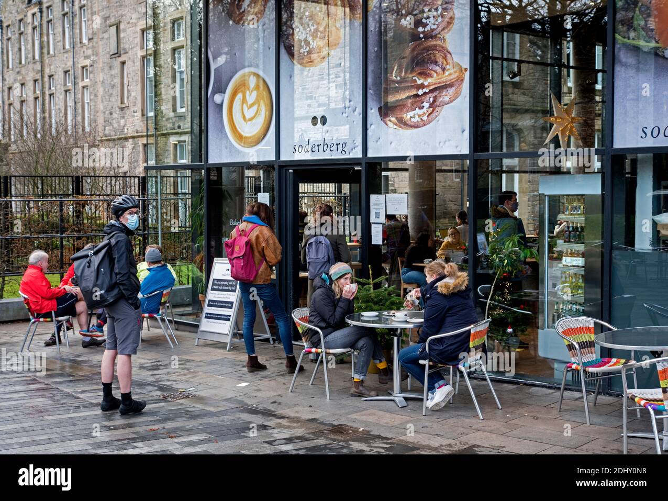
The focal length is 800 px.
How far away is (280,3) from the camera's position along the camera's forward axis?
10772 mm

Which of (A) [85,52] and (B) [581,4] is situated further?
(A) [85,52]

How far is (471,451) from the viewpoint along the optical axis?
6061mm

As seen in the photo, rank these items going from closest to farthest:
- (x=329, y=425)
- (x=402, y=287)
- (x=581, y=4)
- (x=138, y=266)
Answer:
(x=329, y=425) < (x=581, y=4) < (x=402, y=287) < (x=138, y=266)

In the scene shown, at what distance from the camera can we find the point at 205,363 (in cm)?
984

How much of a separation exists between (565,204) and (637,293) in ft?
3.83

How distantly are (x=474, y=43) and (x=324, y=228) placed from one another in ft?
10.1

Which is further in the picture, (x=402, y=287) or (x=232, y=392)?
(x=402, y=287)

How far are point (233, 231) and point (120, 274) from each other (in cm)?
284

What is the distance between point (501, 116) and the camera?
8.50 m

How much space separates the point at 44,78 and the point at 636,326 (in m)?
41.5

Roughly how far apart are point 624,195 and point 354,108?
3.51 m

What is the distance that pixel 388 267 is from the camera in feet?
31.8

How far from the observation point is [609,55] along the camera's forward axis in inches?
300

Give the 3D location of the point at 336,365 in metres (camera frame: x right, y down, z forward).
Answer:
(0.03, 1.36, 9.52)

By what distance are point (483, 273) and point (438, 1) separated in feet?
9.95

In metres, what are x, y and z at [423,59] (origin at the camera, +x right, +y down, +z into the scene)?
(1.01, -2.14, 9.02)

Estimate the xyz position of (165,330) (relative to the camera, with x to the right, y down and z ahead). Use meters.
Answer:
(-2.38, 1.13, 11.34)

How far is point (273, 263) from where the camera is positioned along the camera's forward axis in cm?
944

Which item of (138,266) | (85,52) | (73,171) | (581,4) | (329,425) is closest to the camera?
(329,425)

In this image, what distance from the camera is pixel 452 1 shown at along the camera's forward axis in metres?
8.71

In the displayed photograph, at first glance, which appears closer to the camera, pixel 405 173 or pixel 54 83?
pixel 405 173

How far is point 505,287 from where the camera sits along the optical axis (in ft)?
28.4
